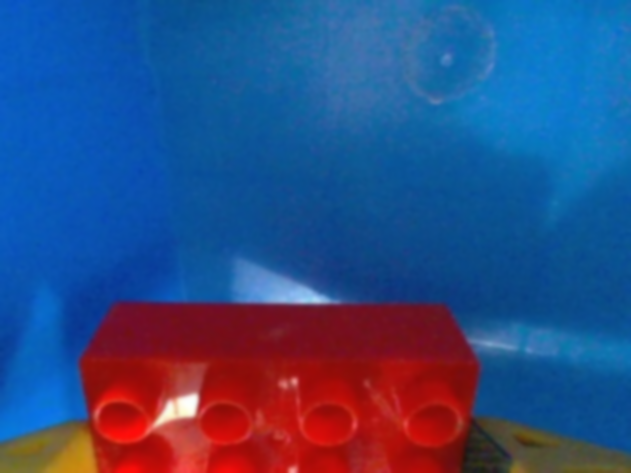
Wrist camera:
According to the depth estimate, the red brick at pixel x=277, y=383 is 3 inches from the camera.
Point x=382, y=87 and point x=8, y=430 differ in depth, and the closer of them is point x=8, y=430.
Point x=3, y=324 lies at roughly 3 inches from the camera.
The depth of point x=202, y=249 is 5 inches.
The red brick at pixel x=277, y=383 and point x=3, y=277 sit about 2 inches from each other.
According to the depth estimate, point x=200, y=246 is 5 inches from the camera.
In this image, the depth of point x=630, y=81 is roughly 4 inches.
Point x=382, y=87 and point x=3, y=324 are 3 inches apart.
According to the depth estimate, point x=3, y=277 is 3 inches from the camera.
